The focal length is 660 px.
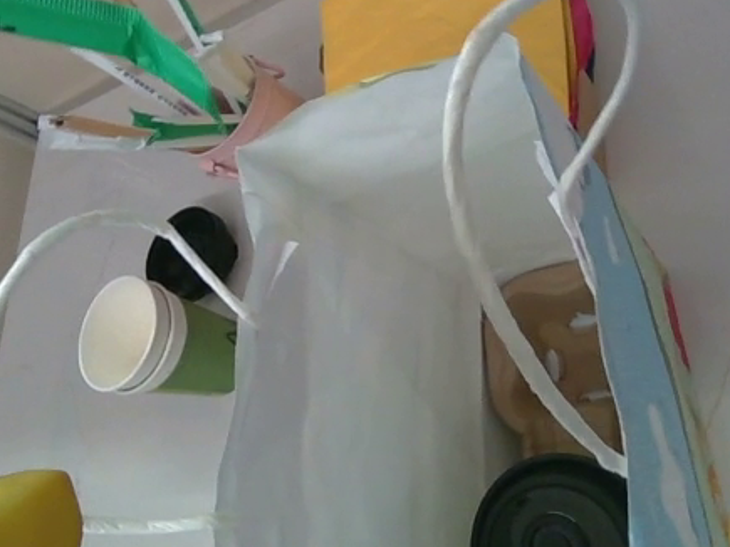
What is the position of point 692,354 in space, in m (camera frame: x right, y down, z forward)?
(0.195, 0.049, 0.383)

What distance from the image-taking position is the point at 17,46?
842 millimetres

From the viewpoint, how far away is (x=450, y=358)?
0.377 metres

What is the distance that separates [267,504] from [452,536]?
14.0 centimetres

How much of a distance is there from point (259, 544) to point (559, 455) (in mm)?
149

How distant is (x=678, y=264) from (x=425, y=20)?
266 mm

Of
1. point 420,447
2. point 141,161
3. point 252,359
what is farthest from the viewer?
point 141,161

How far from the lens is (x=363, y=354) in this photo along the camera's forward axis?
30.7 centimetres

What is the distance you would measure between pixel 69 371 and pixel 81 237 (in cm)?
16.5

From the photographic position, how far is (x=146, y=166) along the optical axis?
769mm

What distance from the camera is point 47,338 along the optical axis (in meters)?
0.783

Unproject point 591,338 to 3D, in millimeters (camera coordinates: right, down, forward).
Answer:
(146, 42, 418)

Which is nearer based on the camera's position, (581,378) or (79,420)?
(581,378)

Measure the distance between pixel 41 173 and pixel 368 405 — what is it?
0.776 metres

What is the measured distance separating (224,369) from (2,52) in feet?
1.938

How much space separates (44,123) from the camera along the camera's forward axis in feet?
1.593

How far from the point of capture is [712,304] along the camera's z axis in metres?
0.384

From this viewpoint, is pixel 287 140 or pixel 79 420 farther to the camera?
pixel 79 420

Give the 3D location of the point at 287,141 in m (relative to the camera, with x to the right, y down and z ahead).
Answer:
(-0.029, -0.050, 0.253)

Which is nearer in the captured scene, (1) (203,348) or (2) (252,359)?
(2) (252,359)

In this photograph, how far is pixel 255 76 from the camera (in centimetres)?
50.9

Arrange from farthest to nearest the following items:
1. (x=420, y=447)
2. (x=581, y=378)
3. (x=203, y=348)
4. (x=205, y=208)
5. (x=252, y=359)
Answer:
(x=205, y=208) → (x=203, y=348) → (x=581, y=378) → (x=420, y=447) → (x=252, y=359)

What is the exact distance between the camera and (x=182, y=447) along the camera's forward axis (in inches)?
23.88
